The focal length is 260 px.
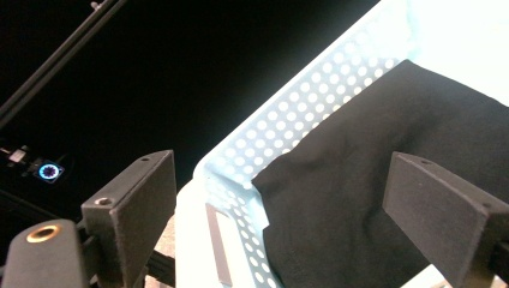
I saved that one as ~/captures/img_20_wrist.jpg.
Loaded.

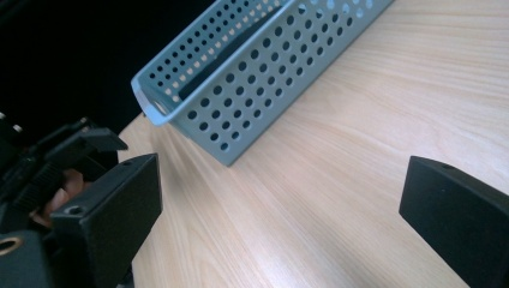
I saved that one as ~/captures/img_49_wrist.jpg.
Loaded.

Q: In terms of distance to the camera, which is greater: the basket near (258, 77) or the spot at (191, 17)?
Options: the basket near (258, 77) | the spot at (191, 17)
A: the spot at (191, 17)
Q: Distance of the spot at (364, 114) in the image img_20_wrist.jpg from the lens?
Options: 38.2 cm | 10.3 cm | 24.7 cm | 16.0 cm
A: 24.7 cm
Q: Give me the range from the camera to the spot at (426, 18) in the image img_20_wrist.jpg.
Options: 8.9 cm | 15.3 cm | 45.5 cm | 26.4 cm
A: 26.4 cm
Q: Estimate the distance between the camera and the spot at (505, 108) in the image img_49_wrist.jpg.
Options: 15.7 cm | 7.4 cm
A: 15.7 cm
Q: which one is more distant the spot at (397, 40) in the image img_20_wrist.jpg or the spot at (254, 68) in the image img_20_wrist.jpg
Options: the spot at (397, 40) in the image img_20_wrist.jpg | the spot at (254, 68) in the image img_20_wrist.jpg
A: the spot at (254, 68) in the image img_20_wrist.jpg
